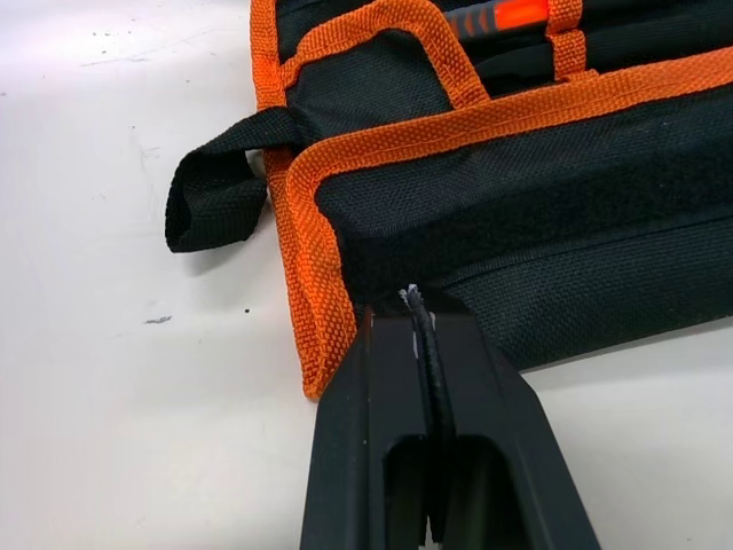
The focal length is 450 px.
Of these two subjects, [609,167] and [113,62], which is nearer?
[609,167]

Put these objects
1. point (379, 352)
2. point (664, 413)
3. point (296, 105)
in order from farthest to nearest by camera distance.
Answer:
point (296, 105) → point (664, 413) → point (379, 352)

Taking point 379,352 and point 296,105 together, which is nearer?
point 379,352

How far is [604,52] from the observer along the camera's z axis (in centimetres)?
13.2

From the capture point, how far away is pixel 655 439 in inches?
3.59

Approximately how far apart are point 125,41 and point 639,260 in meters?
0.183

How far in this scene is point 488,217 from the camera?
4.05 inches

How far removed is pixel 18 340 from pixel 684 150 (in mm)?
162

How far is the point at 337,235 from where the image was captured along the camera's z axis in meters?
0.109

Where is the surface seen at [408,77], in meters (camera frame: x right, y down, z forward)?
(0.011, -0.055, 0.125)

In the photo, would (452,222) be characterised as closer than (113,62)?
Yes

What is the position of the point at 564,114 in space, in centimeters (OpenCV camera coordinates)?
(4.9, -3.9, 11.1)

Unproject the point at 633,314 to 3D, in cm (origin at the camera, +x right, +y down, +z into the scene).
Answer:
(5.8, 0.9, 9.8)

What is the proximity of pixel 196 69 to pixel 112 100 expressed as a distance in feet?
0.097

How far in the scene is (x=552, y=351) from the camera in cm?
9.7

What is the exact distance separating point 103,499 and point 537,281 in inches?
3.92

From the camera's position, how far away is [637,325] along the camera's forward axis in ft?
0.325

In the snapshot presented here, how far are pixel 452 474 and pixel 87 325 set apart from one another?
0.304ft

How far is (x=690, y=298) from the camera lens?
9.8cm

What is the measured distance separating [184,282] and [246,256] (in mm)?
17

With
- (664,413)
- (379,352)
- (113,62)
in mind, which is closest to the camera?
(379,352)

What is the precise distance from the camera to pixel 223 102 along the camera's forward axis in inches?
5.79

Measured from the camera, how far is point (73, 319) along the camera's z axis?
0.354ft
